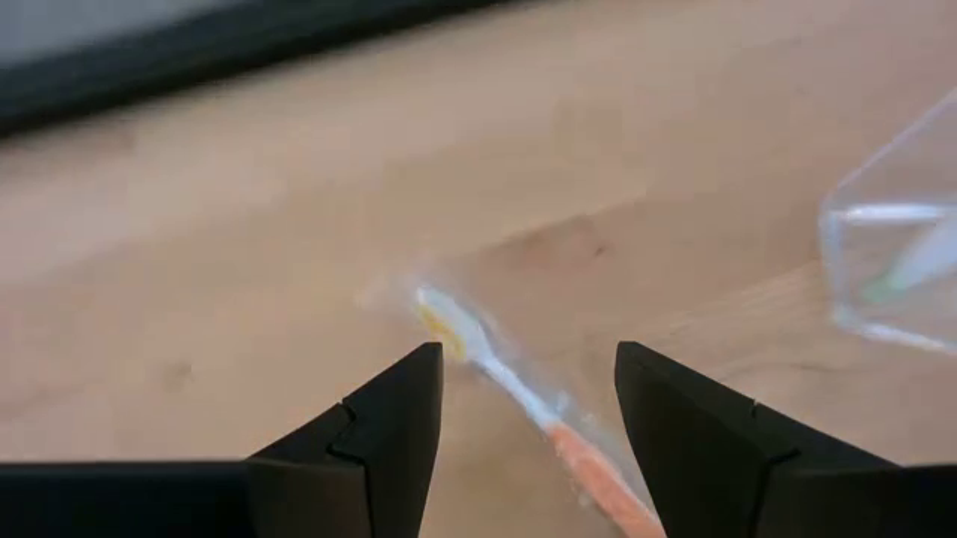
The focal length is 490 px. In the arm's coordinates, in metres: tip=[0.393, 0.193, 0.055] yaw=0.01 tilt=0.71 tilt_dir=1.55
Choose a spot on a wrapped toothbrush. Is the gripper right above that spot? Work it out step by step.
Wrapped toothbrush: at (515, 396)
Going straight down, the gripper lands at: (507, 392)
Offset right in the picture ≈ 0.003 m
Offset up in the picture ≈ -0.001 m
Picture right, in the arm's axes = (cos(yaw), sin(yaw)) = (cos(0.01), sin(0.01)) = (1.000, 0.010)
Picture up, in the arm's axes = (-sin(yaw), cos(yaw)) = (-0.010, 1.000)
Move = offset right · picture right + offset up · picture up = 0.003 · (1.000, 0.010) + (-0.001) · (-0.010, 1.000) = (0.003, -0.001) m
Goal = tip + move = (0.393, 0.193) + (0.003, -0.001) = (0.396, 0.192) m
Distance to move = √(0.003² + (-0.001)²) = 0.003 m
Lined up (within 0.02 m)? 0.003 < 0.02, so yes
